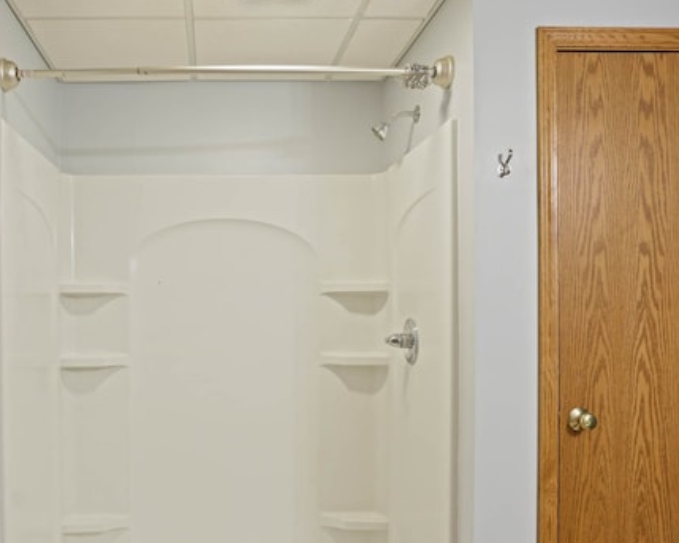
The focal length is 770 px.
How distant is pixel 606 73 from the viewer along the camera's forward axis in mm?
2510

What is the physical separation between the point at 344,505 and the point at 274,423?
1.67 ft

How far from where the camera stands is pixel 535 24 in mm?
2493

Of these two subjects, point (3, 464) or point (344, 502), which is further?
point (344, 502)

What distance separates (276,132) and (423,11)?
1.05 meters

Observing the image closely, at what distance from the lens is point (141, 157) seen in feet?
11.8

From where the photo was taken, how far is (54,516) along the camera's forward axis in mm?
3186

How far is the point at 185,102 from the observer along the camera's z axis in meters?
3.65

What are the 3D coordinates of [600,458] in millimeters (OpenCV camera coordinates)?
(804, 580, 2431)

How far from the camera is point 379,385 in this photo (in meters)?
3.62

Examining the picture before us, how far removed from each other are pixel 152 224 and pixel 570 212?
190cm

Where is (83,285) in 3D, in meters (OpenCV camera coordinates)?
(-1.16, 0.06, 3.42)

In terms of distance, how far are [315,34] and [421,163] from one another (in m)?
0.66

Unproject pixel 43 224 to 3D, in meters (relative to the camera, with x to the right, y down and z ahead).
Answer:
(-1.22, -0.20, 3.11)

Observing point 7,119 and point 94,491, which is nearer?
point 7,119

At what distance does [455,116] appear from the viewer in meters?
2.63

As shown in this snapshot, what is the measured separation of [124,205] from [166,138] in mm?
379

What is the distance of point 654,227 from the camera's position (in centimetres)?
250

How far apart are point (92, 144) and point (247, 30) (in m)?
1.04

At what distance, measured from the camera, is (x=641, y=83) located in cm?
252
